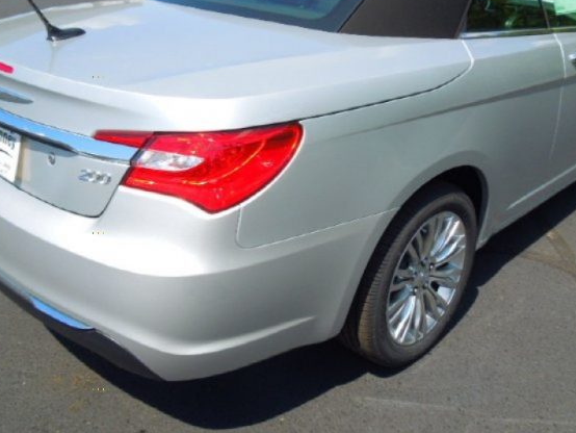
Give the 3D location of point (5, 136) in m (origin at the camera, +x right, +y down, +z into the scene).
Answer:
(-0.97, -0.27, 2.14)

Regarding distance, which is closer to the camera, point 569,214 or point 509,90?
point 509,90

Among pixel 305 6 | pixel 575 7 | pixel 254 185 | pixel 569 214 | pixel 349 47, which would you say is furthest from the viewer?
pixel 569 214

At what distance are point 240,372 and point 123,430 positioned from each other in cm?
51

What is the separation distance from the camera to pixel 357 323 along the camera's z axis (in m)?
2.34

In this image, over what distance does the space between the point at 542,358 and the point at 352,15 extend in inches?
64.6

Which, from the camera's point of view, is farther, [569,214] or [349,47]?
[569,214]

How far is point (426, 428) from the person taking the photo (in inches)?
90.9

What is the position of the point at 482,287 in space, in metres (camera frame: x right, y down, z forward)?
(0.99, 0.36, 3.17)

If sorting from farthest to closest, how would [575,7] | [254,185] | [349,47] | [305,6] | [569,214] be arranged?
[569,214] > [575,7] > [305,6] > [349,47] > [254,185]

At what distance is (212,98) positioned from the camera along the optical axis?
5.66 ft

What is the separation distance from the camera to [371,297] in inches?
89.8

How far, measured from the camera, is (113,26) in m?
2.49

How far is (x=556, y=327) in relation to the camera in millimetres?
2860

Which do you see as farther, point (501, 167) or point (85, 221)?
point (501, 167)

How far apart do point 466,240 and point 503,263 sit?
0.80 metres

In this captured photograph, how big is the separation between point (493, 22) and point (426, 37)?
478mm

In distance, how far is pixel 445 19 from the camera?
7.99ft

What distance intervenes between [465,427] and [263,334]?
90 centimetres

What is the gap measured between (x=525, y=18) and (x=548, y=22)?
0.20 meters

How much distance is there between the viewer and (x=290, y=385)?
251 centimetres

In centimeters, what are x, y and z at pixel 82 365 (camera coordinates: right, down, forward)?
(-84, 61, 260)

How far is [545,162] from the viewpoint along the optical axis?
3.09 m
